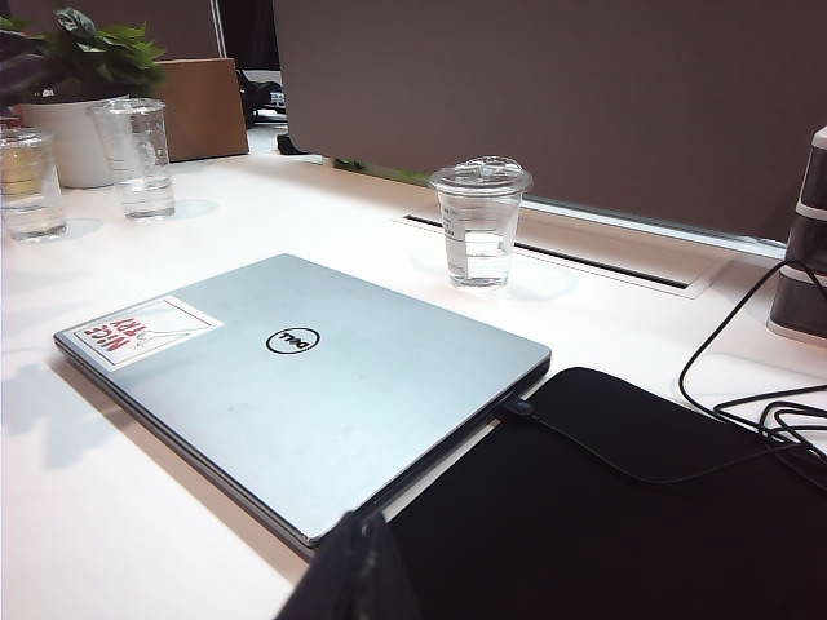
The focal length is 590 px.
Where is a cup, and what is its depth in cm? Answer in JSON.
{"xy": [481, 190], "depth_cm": 51.3}
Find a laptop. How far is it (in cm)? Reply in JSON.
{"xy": [312, 386], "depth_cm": 39.1}
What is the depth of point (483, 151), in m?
0.818
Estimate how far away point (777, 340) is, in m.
0.470
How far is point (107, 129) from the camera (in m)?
0.749
